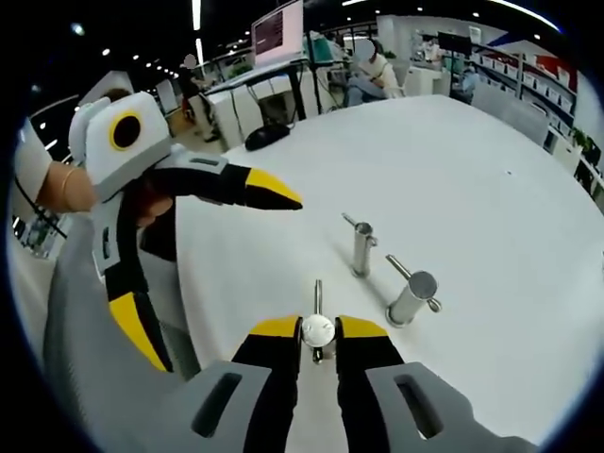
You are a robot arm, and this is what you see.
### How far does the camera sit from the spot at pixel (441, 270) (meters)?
0.169 m

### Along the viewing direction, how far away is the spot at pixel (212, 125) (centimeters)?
285.4 cm

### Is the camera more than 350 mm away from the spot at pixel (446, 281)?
no

